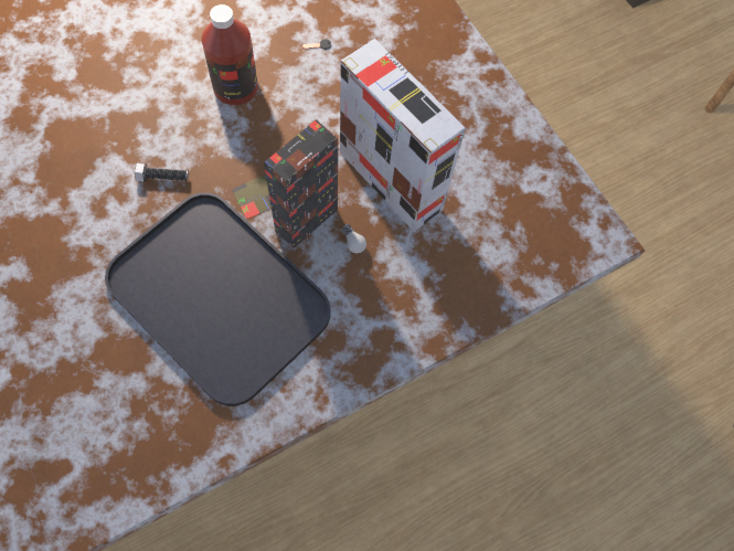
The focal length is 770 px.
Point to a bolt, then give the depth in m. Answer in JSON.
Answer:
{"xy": [159, 173], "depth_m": 1.094}

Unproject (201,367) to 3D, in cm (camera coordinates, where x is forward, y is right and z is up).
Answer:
(100.1, -21.7, -12.0)

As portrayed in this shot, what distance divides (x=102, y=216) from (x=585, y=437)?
4.225ft

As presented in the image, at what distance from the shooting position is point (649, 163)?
2.17 meters

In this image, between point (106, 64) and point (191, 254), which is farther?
point (106, 64)

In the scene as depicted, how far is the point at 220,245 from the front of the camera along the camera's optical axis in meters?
1.07

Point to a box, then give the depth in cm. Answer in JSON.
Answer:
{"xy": [304, 182], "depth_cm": 94.4}

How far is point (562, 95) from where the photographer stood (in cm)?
225.5

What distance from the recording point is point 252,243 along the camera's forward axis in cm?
107.3

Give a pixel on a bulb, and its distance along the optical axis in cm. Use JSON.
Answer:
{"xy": [354, 240], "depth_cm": 105.6}

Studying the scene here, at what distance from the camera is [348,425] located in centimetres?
185.4

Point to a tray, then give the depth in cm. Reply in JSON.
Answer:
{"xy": [219, 297], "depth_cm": 104.0}

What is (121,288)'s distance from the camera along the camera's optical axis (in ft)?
3.41

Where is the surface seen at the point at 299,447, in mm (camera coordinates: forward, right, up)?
(1829, -161, -412)

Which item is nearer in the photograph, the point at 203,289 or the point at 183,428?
the point at 183,428

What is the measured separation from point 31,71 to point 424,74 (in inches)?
23.97

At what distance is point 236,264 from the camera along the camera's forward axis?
1060mm

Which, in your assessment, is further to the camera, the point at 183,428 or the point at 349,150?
the point at 349,150

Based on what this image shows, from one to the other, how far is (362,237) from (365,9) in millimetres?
423

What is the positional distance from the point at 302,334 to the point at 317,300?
5.1 cm

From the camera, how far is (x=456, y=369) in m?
1.92
